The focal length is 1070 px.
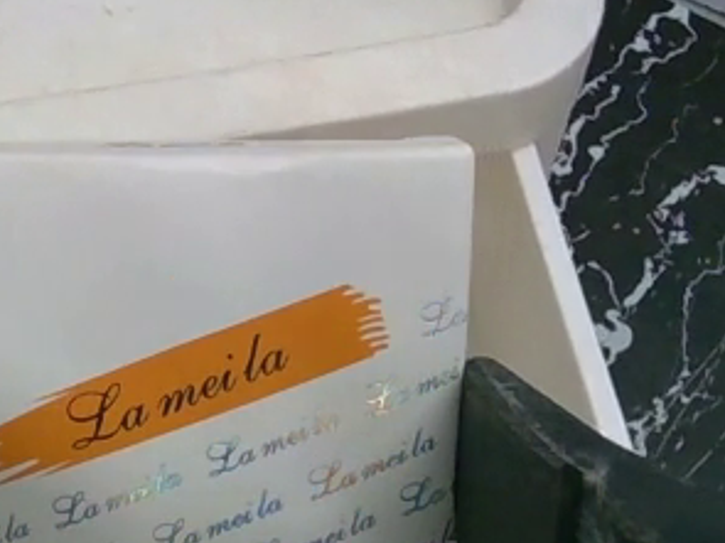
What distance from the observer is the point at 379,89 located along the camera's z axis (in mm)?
203

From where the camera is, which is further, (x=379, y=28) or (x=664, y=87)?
(x=664, y=87)

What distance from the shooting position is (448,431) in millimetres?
139

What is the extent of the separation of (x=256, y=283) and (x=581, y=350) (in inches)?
3.37

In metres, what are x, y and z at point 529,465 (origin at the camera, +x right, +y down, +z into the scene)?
(0.016, 0.019, 0.110)

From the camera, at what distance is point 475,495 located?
0.434 feet

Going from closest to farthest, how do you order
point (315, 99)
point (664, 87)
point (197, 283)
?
point (197, 283), point (315, 99), point (664, 87)

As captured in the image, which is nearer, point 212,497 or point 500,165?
point 212,497

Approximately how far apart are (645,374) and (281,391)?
33.5 cm

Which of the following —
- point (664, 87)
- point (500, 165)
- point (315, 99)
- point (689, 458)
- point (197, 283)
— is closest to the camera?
point (197, 283)

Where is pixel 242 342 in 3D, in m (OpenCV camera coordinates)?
(-0.016, 0.009, 0.136)

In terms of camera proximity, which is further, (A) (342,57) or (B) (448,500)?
(A) (342,57)

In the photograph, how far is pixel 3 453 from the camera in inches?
5.25

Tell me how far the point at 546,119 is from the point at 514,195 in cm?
1.6

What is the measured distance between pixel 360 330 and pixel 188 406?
0.024 metres

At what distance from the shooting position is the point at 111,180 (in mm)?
137

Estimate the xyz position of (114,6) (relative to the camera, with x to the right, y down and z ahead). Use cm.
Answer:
(-5.3, -5.7, 22.2)

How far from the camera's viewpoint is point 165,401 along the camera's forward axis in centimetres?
13.7

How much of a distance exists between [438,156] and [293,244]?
23mm

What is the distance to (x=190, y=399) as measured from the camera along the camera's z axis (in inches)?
5.42

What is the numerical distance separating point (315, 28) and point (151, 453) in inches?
4.43

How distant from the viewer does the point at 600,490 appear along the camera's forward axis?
0.315ft

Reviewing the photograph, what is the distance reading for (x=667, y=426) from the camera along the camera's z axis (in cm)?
43.9
